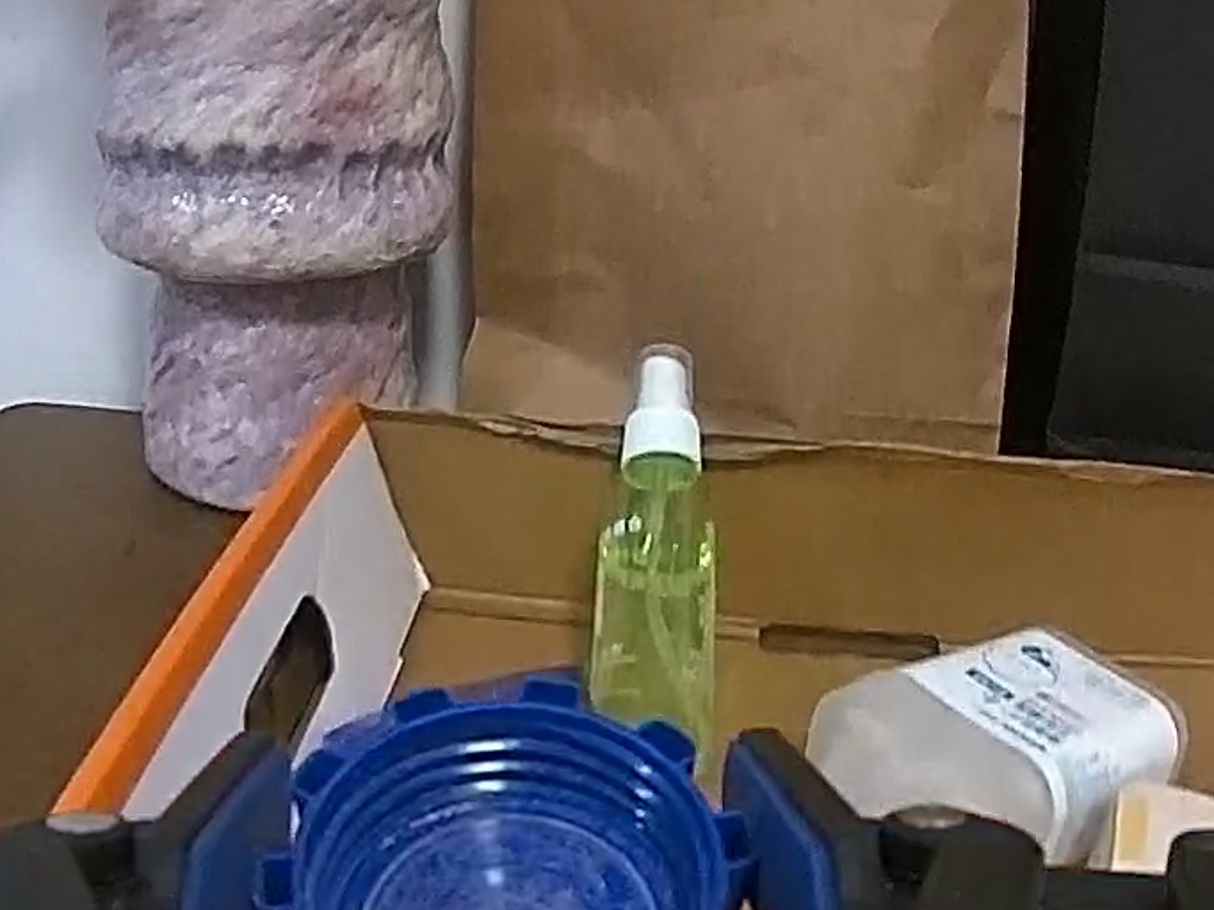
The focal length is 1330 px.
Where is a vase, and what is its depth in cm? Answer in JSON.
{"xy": [280, 86], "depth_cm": 42.0}
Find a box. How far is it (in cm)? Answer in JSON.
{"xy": [419, 544], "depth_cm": 42.2}
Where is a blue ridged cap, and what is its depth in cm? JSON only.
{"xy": [499, 907], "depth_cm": 13.6}
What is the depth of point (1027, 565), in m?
0.399
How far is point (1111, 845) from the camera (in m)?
0.261
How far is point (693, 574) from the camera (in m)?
0.350
